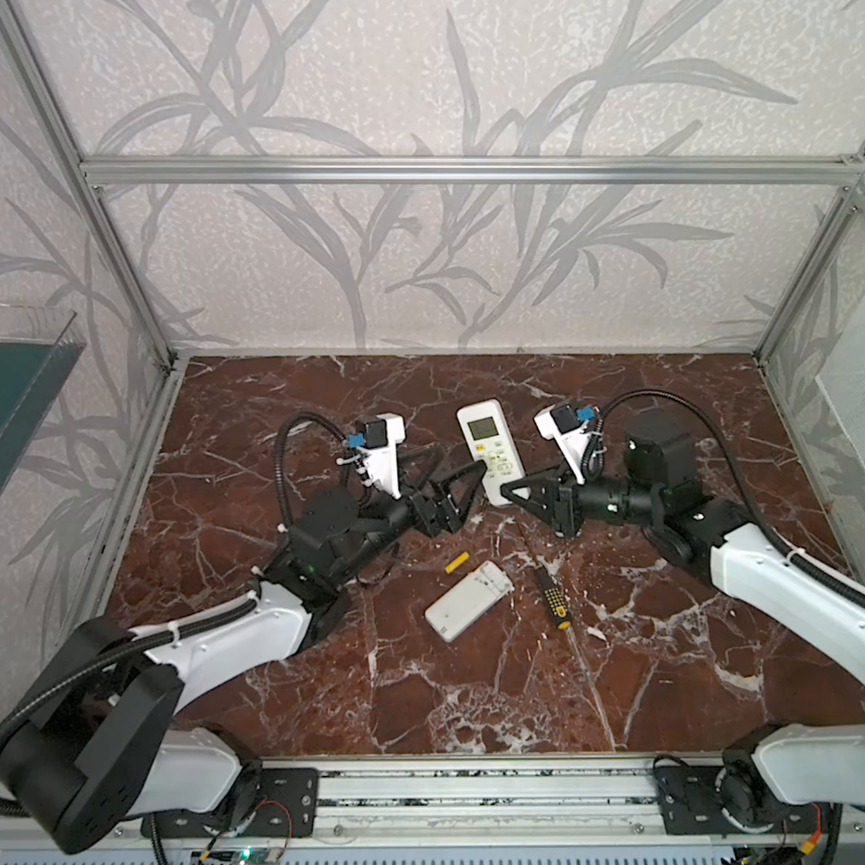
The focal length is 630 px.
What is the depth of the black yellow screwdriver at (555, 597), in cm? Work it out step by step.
Edges: (541, 565), (569, 629)
Physical span ~ 9.9 cm
Span in pixels = sqrt((569 - 541)**2 + (629 - 565)**2) = 70 px
Depth = focal length * physical span / span in pixels = 630 * 9.9 / 70 = 89.1 cm
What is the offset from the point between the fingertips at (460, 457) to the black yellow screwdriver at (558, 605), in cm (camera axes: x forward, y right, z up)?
12.0, 14.4, -21.9
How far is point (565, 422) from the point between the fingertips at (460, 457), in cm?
13.9
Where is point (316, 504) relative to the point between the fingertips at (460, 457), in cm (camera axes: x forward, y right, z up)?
-14.2, -15.0, -3.5
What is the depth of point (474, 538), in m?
0.994
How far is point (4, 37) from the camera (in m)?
0.805
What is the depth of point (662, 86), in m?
0.904
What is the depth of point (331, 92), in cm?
90.7
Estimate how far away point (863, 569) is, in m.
1.007
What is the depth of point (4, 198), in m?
0.837
